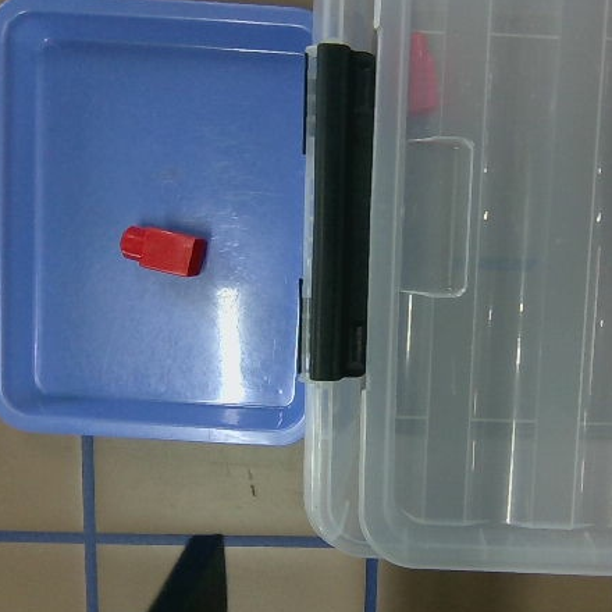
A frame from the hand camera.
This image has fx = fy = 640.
In the wrist camera image, what side-to-side and up-down translation aligns the tool tip with the red block seen at (164, 251)? Use millimeters. left 174 mm and up 66 mm
how far do the fingers have to go forward to get to the red block seen at (164, 251)
Use millimeters. roughly 338 mm
